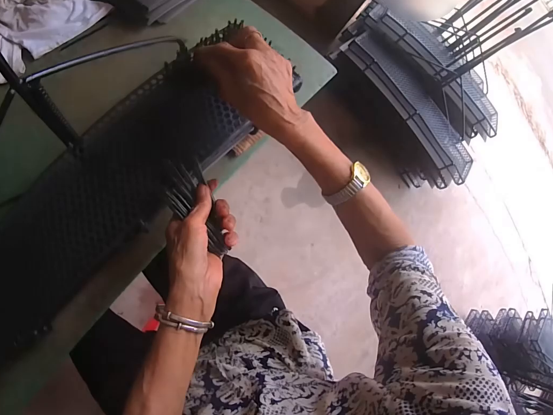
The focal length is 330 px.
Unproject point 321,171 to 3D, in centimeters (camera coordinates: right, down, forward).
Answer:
(5.1, -4.0, 36.6)

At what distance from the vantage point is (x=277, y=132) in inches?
13.77

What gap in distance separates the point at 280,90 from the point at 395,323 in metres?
0.271

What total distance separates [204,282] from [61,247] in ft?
0.641

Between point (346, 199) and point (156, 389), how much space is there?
0.298 meters

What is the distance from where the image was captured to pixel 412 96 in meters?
1.052

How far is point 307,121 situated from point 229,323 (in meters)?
0.333

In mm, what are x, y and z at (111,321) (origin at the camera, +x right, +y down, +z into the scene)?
(-311, 215, 542)

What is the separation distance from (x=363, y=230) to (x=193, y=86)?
0.952ft

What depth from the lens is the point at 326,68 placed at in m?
0.582

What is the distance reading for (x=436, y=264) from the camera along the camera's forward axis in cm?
148.7

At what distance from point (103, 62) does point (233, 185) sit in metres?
0.721

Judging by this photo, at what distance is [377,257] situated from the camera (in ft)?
1.346

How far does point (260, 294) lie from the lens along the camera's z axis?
52.0 cm

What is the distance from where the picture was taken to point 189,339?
308 mm

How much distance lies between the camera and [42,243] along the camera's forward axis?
340 mm

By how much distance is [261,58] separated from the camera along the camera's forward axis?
327 millimetres

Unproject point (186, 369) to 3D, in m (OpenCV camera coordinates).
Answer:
(-0.091, 0.170, 0.307)
